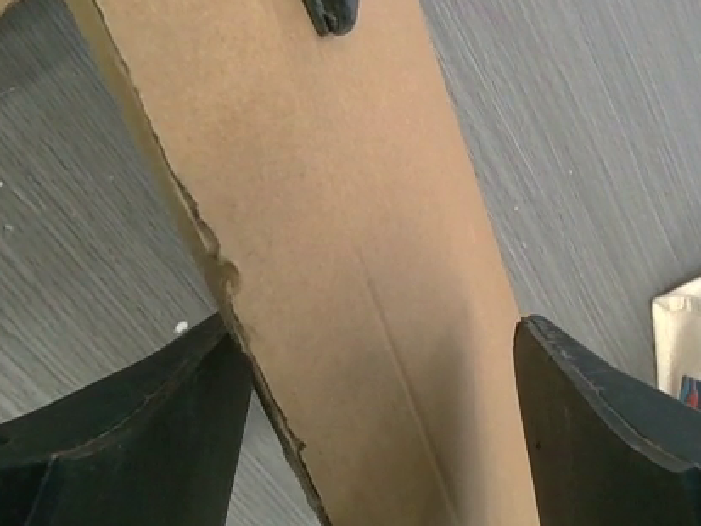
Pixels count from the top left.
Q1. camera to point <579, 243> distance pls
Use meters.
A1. 0.410m

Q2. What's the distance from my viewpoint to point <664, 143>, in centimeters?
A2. 47.0cm

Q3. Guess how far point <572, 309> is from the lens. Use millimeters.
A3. 407mm

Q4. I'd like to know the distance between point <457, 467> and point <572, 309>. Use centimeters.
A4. 29.2cm

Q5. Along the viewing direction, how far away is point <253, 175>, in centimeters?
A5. 9.5cm

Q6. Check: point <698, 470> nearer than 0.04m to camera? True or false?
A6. False

